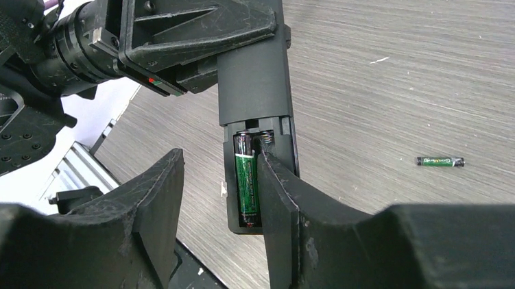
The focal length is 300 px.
Operator: To center the gripper on the dark green battery at (247, 179), go left or right?
Robot: Right
